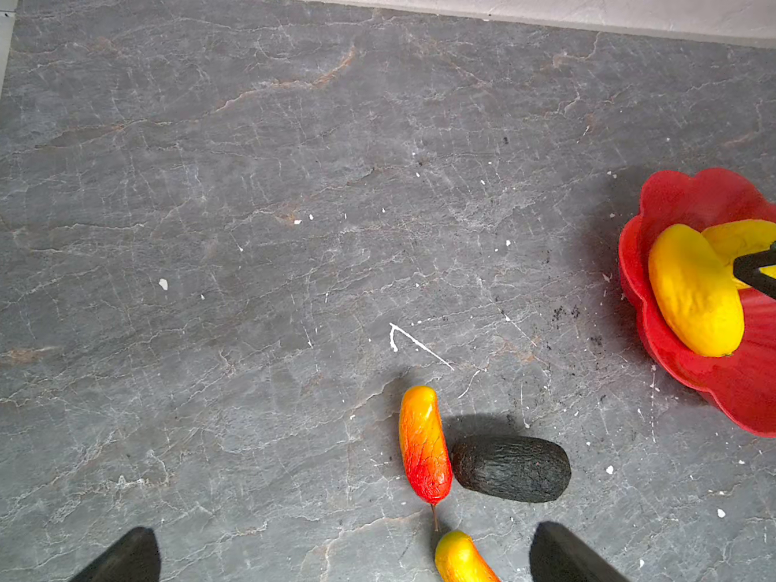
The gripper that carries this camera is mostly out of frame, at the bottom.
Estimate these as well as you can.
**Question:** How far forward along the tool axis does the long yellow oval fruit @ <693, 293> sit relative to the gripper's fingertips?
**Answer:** approx. 271 millimeters

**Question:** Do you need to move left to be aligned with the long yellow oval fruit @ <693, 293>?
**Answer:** nope

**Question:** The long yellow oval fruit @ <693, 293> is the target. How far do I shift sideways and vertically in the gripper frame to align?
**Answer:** 324 millimeters to the right, 42 millimeters down

